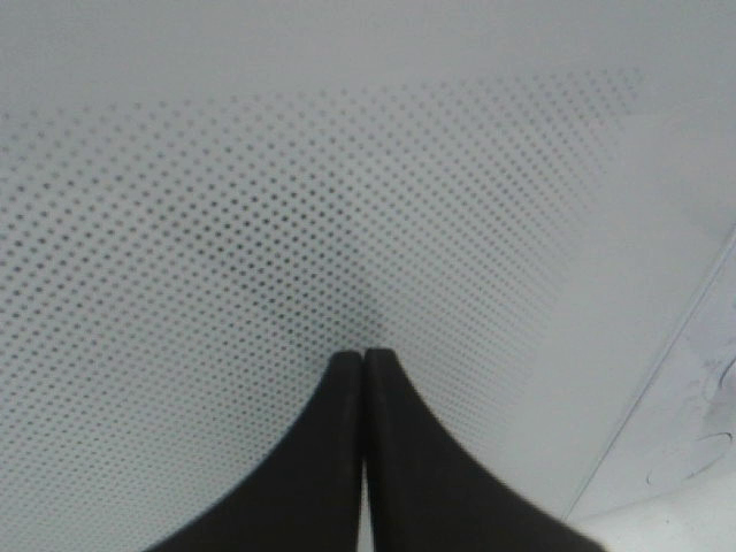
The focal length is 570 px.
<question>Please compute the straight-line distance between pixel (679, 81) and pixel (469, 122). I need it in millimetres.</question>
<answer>~51 mm</answer>
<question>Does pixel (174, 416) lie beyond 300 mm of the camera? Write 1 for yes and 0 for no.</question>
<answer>0</answer>
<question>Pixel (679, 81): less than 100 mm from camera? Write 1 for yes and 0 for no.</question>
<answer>0</answer>
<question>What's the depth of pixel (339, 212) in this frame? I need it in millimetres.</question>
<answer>~116 mm</answer>
